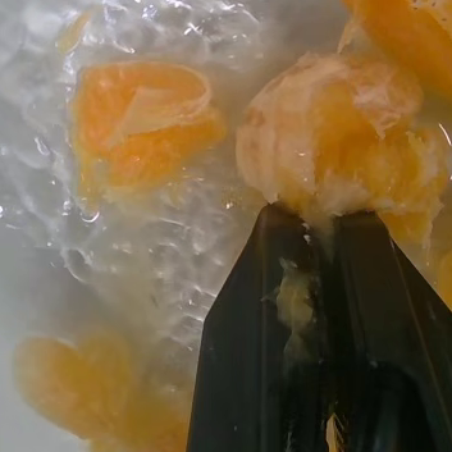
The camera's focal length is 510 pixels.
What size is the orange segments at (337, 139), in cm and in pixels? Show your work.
Real span ≈ 3.9 cm
Endpoints: (237, 133), (445, 146)
Span in pixels = √((445 − 237)² + (146 − 133)²) = 208 px
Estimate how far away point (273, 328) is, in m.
0.062
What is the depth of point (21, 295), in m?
0.116
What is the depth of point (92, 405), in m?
0.112
